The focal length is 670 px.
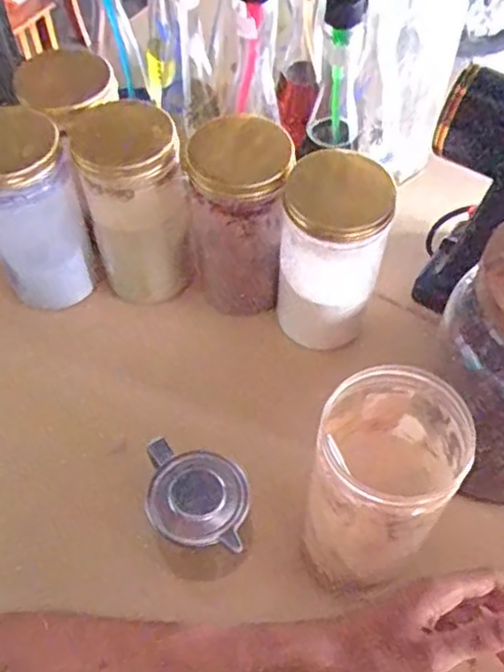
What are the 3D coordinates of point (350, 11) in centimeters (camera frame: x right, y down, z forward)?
(7.8, -25.3, 57.1)

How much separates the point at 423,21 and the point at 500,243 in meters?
0.325

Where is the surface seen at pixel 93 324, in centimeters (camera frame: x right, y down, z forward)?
(-15.6, -0.9, 67.1)

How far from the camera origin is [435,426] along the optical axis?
0.436m

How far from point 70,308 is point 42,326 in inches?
1.30

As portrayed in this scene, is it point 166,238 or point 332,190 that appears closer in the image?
point 332,190

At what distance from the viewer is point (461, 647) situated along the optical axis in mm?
402

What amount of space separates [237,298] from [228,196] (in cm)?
12.1

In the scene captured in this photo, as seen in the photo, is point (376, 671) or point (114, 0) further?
point (114, 0)

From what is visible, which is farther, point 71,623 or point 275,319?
point 275,319

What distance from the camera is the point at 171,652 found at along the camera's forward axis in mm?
422

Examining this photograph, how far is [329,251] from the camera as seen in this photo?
558 mm

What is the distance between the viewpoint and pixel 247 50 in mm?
643

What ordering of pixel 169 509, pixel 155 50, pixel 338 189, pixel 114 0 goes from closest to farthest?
pixel 169 509 → pixel 338 189 → pixel 114 0 → pixel 155 50

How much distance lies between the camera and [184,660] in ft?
1.373

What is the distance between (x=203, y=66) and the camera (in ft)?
2.478

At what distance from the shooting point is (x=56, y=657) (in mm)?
413

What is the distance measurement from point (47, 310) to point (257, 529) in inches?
12.12

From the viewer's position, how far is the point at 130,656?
420mm

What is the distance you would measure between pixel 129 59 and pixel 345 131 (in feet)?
0.893

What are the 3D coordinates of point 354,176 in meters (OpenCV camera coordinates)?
(0.084, -0.128, 0.570)

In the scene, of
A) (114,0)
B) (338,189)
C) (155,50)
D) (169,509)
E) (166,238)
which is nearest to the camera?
(169,509)

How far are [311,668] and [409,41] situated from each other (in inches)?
22.83
